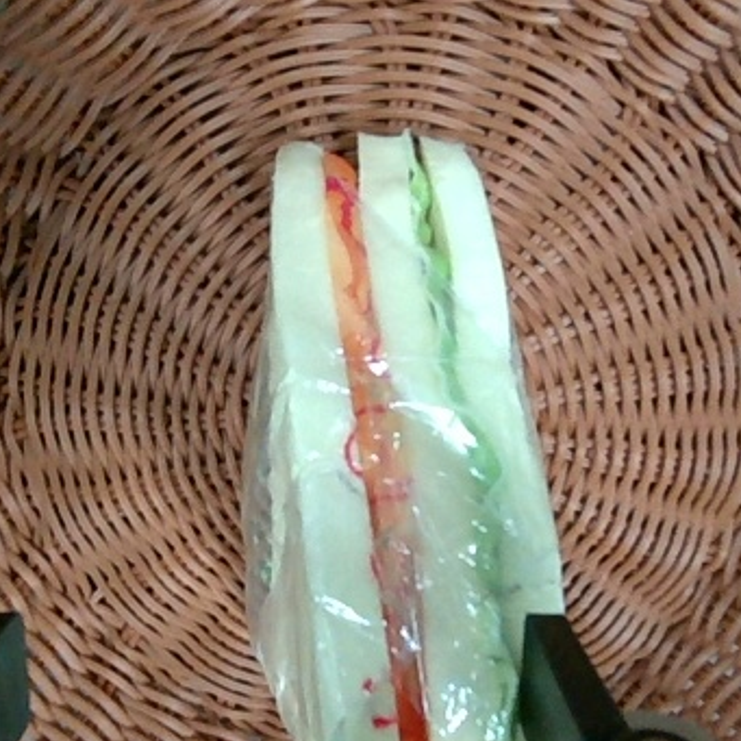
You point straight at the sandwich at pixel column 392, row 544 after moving 2 cm to the right and 2 cm up.
